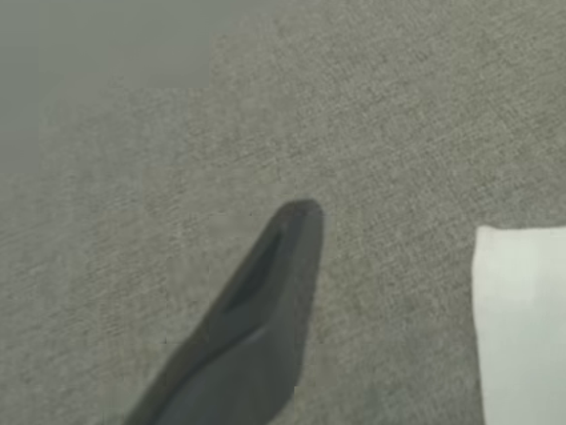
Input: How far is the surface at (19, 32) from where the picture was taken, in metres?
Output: The estimated depth of the surface at (19, 32) from the camera is 0.51 metres.
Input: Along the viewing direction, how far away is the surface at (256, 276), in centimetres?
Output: The camera is separated from the surface at (256, 276) by 9 centimetres.
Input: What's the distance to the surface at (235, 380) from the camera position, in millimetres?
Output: The surface at (235, 380) lies at roughly 77 millimetres from the camera.
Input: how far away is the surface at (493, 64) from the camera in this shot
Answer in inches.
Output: The distance from the camera to the surface at (493, 64) is 7 inches.
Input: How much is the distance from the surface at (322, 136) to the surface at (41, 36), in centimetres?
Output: A string stretched from the surface at (322, 136) to the surface at (41, 36) would measure 40 centimetres.
